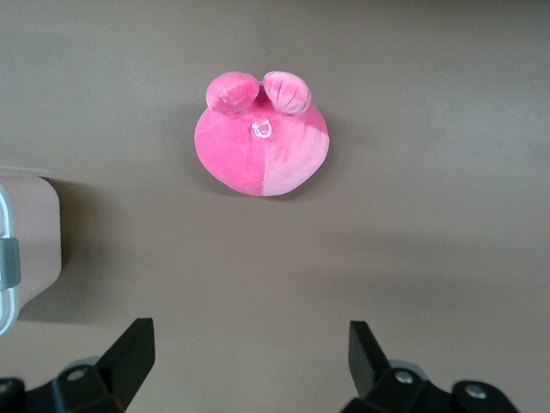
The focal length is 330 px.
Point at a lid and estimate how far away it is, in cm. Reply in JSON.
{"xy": [10, 264], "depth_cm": 42.2}
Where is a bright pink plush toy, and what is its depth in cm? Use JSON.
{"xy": [262, 133], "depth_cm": 38.7}
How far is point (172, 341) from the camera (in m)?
0.598
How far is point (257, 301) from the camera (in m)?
0.582
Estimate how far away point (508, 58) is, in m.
0.511
